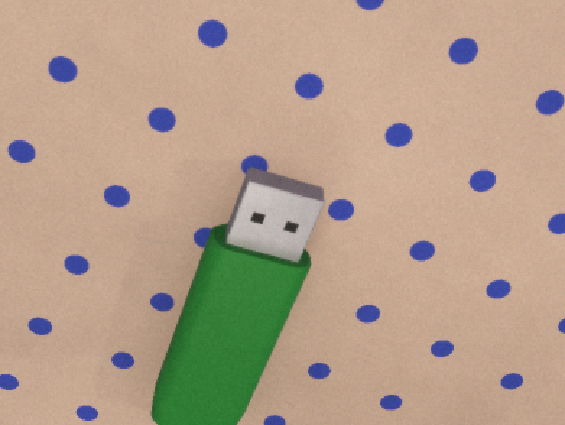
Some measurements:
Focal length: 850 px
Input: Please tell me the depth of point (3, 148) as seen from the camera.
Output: 12.8 centimeters.
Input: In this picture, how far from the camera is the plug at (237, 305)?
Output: 13.6 centimeters.
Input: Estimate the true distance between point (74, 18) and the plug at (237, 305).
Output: 5.1 centimeters.
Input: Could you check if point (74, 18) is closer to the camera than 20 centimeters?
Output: Yes.
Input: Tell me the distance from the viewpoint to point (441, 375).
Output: 15.5 centimeters.
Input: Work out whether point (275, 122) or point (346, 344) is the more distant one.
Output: Point (346, 344).
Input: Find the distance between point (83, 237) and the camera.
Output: 13.7 centimeters.
